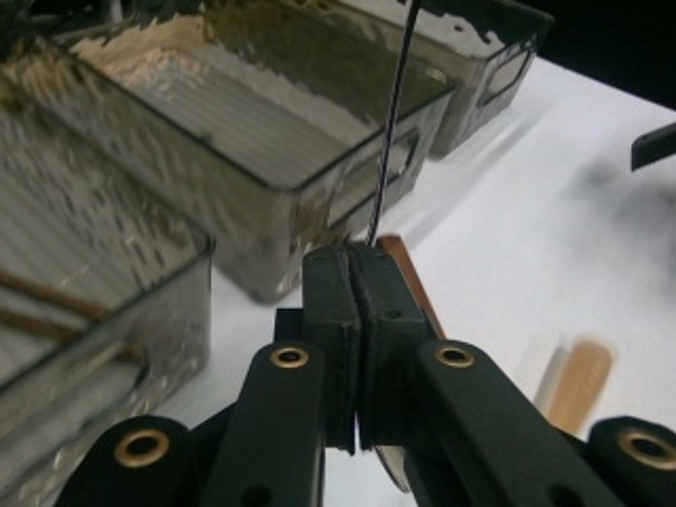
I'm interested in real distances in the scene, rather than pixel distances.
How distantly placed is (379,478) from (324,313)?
0.13 metres

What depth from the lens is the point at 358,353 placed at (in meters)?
0.08

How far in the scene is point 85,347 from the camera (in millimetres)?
121

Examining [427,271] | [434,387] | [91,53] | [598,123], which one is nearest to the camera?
[434,387]

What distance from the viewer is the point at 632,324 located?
27.5 cm

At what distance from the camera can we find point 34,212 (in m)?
0.24

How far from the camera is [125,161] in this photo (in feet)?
0.78

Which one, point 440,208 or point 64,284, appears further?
point 440,208

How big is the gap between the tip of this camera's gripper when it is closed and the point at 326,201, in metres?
0.10

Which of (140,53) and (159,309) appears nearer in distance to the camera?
(159,309)

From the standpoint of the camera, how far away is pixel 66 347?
11.5 centimetres

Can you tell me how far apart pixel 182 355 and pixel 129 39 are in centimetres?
30.1

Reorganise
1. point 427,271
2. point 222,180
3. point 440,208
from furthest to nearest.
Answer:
point 440,208 → point 427,271 → point 222,180

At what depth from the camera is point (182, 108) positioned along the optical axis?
33.2 centimetres

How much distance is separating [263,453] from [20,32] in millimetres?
285

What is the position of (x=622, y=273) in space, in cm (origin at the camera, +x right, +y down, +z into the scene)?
(17.9, 1.3, 30.4)

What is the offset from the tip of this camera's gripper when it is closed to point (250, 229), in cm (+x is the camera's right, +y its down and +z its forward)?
(-3.9, -1.8, 8.6)

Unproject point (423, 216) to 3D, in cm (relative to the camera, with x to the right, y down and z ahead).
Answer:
(5.5, -2.4, 30.3)

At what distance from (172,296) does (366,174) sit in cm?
12.2

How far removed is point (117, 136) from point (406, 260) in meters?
0.17

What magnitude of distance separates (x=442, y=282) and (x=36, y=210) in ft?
0.76

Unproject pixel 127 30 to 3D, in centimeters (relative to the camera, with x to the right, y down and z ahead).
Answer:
(-16.8, -17.9, 35.3)

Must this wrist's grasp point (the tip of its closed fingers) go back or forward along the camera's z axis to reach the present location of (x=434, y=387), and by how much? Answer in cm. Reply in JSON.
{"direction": "back", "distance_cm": 4.8}

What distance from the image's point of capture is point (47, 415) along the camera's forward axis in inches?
5.42

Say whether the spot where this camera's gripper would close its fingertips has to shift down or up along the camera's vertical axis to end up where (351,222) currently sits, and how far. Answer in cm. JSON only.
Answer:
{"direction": "up", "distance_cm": 2.4}

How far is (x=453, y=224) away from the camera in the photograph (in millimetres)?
303

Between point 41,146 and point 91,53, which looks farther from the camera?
point 91,53
